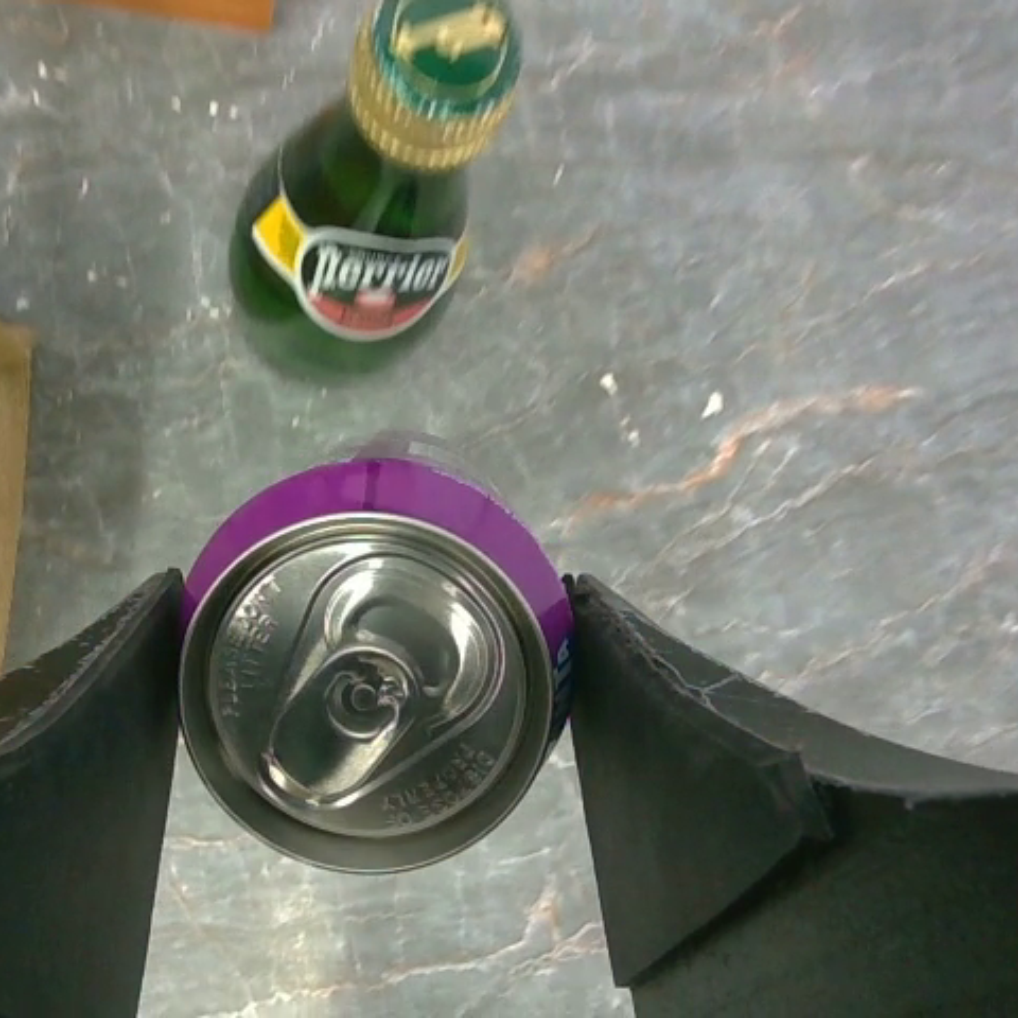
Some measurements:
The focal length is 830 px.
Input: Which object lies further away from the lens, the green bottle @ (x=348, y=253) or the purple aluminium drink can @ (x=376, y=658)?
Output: green bottle
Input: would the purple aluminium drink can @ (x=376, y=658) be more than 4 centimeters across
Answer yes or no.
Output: yes
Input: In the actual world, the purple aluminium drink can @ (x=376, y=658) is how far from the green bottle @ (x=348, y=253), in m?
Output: 0.103
